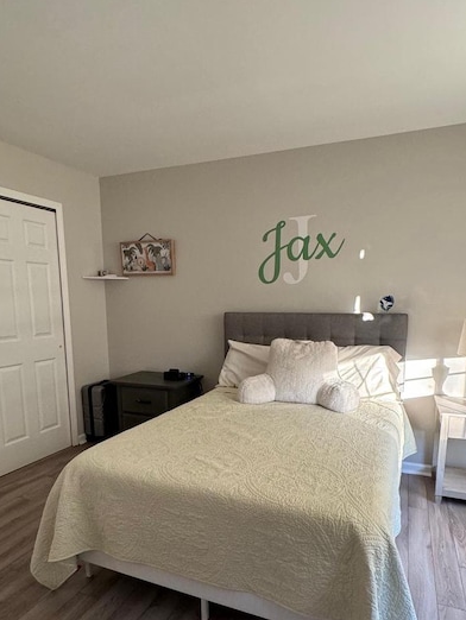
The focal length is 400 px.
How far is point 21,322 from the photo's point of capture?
3194mm

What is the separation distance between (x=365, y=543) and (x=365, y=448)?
25.1 inches

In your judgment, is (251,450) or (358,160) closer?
(251,450)

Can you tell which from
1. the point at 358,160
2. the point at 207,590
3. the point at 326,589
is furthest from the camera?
the point at 358,160

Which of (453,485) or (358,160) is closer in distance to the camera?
(453,485)

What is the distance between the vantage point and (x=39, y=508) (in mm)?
2455

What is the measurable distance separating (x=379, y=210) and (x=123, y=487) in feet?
8.50

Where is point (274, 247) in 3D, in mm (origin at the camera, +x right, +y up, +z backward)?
(340, 477, -3347)

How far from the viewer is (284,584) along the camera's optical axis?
1258 mm

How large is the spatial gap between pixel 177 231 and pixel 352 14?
85.0 inches

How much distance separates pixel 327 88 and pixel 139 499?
7.82 ft

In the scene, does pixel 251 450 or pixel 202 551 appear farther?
pixel 251 450

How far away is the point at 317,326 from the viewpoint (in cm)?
310

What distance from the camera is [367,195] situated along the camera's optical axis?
10.1ft

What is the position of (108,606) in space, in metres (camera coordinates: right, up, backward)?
(-0.56, -1.34, -1.60)

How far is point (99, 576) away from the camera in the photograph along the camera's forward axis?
1824 mm

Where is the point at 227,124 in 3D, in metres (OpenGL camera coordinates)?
(-0.03, 1.22, -2.90)

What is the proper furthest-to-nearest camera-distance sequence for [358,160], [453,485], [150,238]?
[150,238] → [358,160] → [453,485]

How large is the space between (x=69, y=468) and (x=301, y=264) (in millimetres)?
2295

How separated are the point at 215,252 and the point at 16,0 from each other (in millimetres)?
2057

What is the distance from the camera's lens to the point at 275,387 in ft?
8.72

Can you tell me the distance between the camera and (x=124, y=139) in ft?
10.3

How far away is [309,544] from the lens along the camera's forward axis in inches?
48.4
